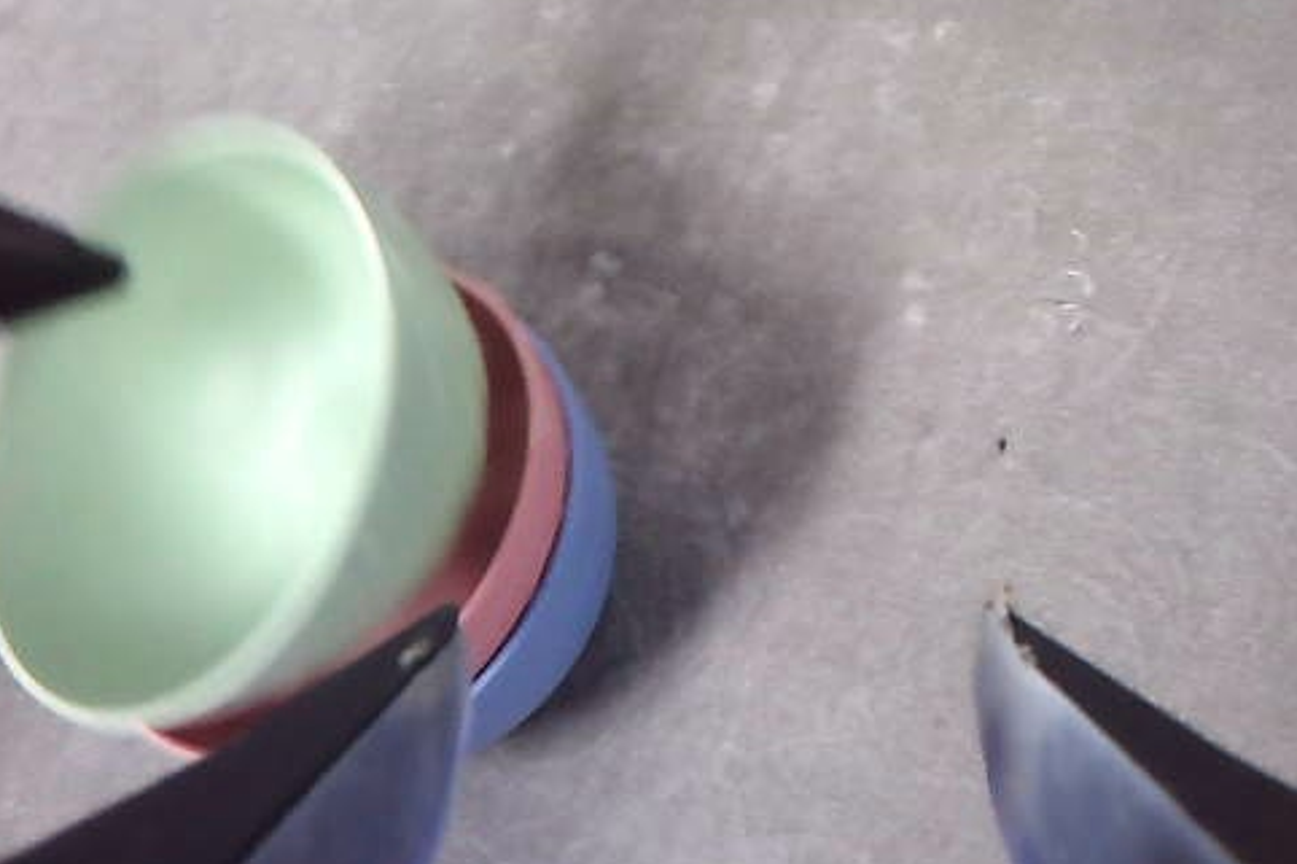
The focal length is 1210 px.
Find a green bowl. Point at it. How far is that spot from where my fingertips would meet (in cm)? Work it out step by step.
Where the fingertips would meet: pixel (722, 636), depth ~ 13.4 cm
Green bowl: pixel (208, 434), depth ~ 32.3 cm
Forward = object depth - fingertip depth = 32.3 - 13.4 = 18.9 cm
Right of the fingertips ~ -13.6 cm
Down from the fingertips ~ -1.7 cm
Straight-line distance = sqrt(forward**2 + right**2 + down**2) = sqrt(18.9**2 + (-13.6)**2 + (-1.7)**2) = 23.3 cm
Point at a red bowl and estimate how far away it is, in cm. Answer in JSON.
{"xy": [526, 491], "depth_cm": 29.1}
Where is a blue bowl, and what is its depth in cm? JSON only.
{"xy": [571, 569], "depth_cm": 31.8}
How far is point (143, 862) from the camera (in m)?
0.079
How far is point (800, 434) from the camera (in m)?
0.391
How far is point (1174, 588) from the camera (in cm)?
32.6
